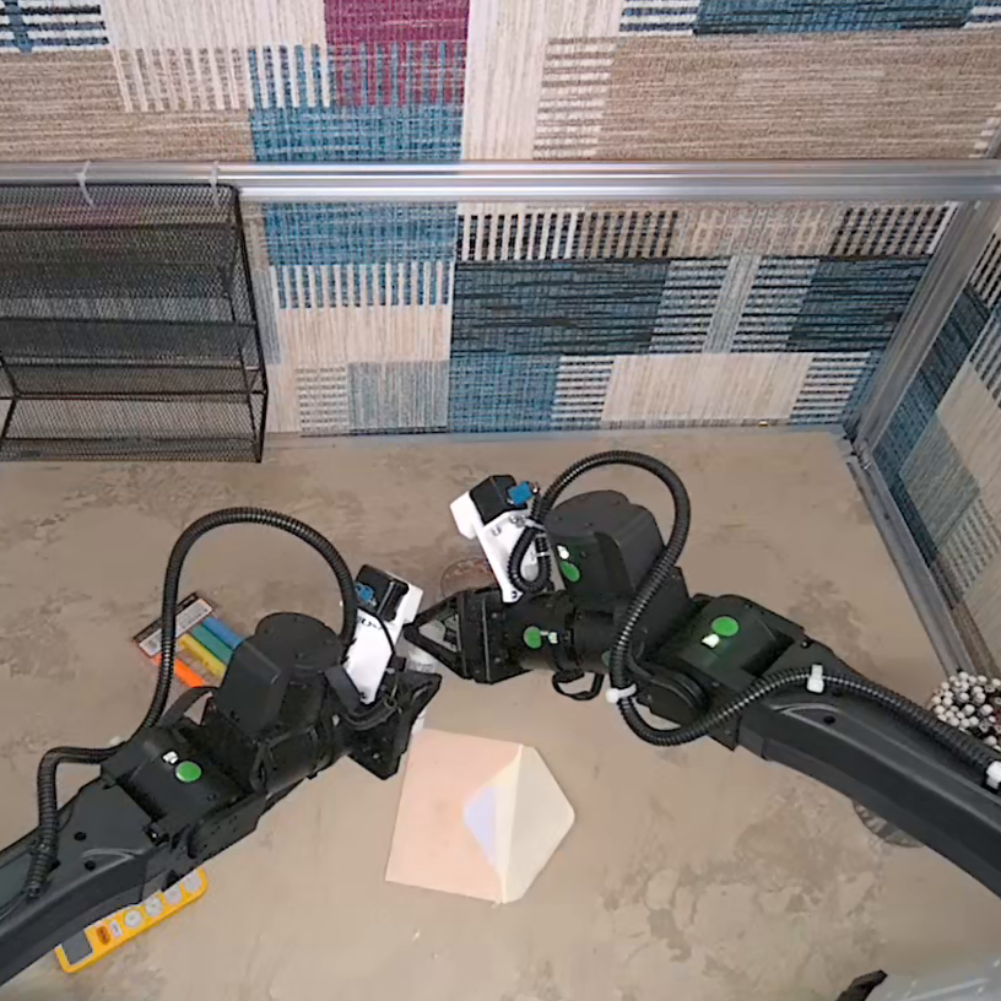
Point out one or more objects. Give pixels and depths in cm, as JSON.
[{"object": "white letter paper", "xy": [490, 811], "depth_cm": 91.5}, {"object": "pink envelope", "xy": [479, 818], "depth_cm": 91.0}]
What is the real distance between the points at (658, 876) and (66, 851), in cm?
58.3
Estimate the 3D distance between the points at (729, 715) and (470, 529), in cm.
23.9
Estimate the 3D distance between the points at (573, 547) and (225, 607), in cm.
57.0
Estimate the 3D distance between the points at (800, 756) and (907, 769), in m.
0.060
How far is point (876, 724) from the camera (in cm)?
49.7
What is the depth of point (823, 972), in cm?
81.6
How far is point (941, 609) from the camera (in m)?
1.110
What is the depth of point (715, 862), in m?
0.878
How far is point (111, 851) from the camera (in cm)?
51.0
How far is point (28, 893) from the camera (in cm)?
48.1
